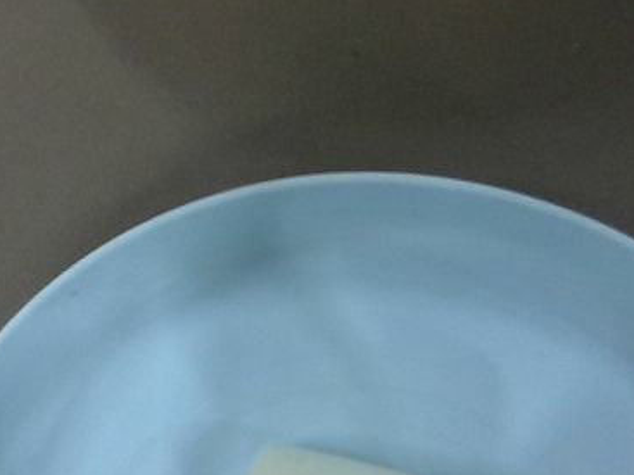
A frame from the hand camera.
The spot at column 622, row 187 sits 162 mm from the camera.
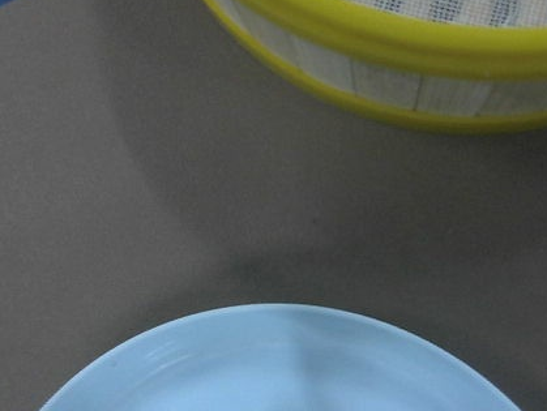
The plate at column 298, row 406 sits 183 mm from the camera.
